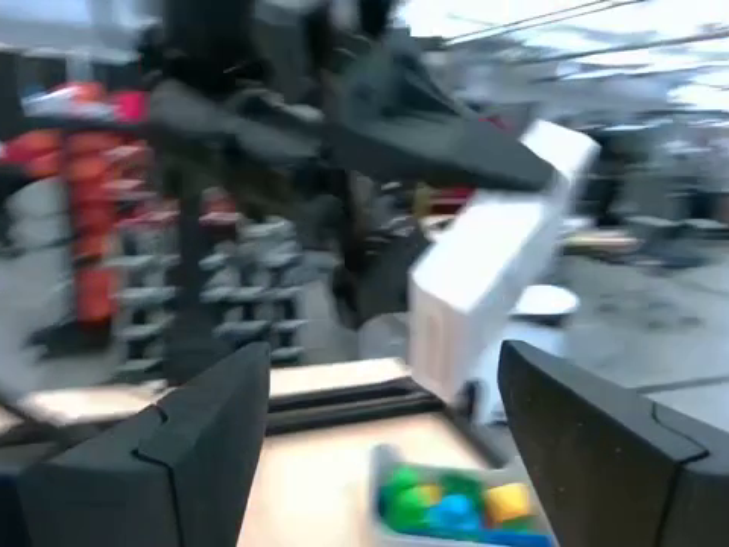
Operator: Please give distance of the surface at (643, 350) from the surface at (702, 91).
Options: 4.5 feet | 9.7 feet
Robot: 9.7 feet
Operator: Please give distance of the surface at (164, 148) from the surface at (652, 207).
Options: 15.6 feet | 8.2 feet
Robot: 15.6 feet
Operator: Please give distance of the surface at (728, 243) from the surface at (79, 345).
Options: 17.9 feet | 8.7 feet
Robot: 17.9 feet
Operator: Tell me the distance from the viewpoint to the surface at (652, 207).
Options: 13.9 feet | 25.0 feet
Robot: 13.9 feet
